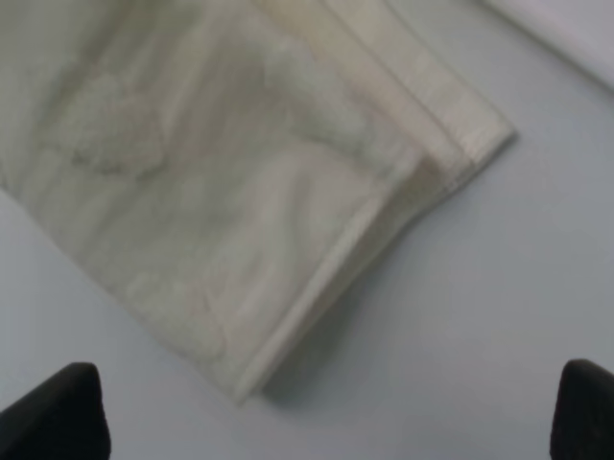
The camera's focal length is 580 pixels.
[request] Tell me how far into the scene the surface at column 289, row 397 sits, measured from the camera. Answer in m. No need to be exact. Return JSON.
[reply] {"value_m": 0.22}
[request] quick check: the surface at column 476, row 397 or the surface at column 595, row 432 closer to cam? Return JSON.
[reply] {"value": "surface at column 595, row 432"}
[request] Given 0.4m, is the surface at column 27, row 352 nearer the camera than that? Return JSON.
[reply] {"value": true}
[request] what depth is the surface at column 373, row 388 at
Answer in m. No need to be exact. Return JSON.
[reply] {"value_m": 0.22}
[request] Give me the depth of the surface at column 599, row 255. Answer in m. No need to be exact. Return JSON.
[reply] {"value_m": 0.20}
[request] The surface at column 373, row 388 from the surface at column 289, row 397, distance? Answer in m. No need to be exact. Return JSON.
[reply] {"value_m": 0.03}
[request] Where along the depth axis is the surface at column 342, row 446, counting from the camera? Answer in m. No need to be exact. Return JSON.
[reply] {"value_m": 0.22}
